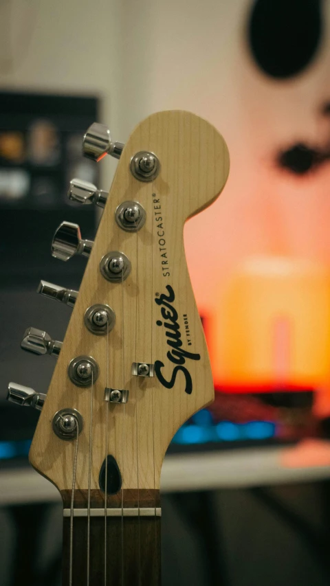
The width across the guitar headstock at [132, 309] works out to seven centimetres.
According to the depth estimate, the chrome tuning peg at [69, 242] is thirty-five centimetres from the camera.
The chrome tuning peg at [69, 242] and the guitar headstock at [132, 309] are four centimetres apart.
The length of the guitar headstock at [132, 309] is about seventeen centimetres.
